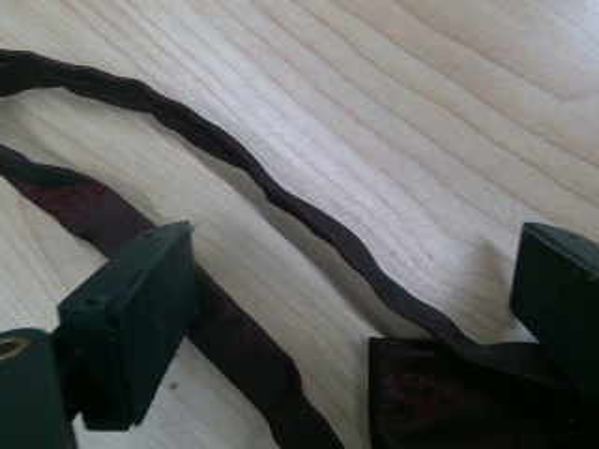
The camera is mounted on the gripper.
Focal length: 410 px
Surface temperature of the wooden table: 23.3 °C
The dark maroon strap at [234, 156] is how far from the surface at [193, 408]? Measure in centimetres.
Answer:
~6.5 centimetres
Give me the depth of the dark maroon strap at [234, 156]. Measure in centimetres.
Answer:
~11.2 centimetres
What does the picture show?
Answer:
Dark maroon fabric with long, narrow strips lies on a light wood-grain surface, with black gripper fingers at the left and right edges.
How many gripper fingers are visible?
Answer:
Two gripper fingers are visible.
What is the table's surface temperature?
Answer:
The table's surface temperature is 23.3 °C.
